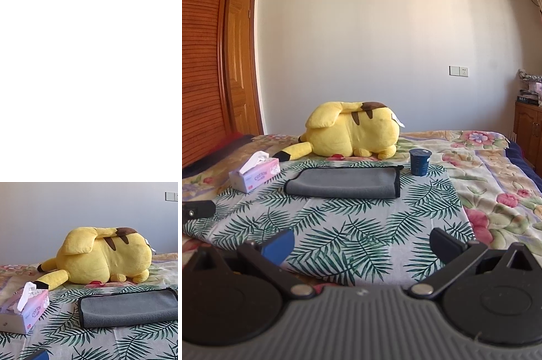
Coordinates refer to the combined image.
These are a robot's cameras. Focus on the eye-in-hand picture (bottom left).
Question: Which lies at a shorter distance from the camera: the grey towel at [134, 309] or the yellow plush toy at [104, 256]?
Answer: grey towel

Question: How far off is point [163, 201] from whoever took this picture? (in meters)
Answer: 1.654

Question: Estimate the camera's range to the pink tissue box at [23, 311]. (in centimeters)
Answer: 43.2

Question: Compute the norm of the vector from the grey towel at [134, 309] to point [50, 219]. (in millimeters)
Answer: 1429

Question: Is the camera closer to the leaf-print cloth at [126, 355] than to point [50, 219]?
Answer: Yep.

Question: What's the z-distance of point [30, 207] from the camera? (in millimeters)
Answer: 1690

